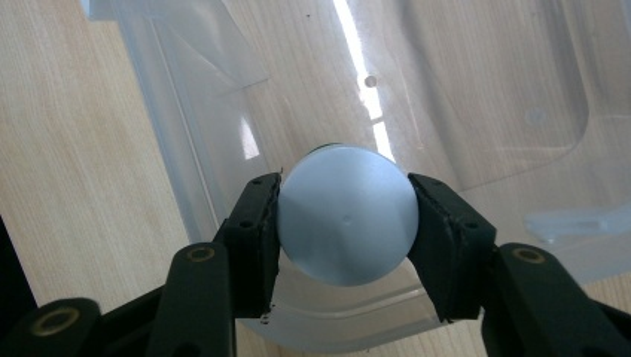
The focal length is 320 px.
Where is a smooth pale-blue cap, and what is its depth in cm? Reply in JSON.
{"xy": [347, 197], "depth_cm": 8.7}
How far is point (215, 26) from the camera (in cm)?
17.5
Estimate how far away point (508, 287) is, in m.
0.06
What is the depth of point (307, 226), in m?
0.09
